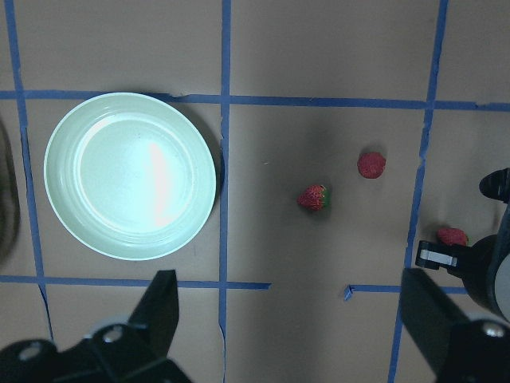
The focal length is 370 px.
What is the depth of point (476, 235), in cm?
47.1
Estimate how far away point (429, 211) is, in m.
0.46
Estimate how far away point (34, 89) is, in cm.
42.3
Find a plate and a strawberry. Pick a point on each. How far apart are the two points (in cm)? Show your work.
Plate: at (130, 175), depth ~ 44.3 cm
Strawberry: at (314, 199), depth ~ 42.8 cm
Difference across the image ~ 21.8 cm
Depth difference = 44.3 - 42.8 = 1.5 cm
Total distance = sqrt(difference across the image**2 + depth difference**2) = sqrt(21.8**2 + 1.5**2) = 21.9 cm
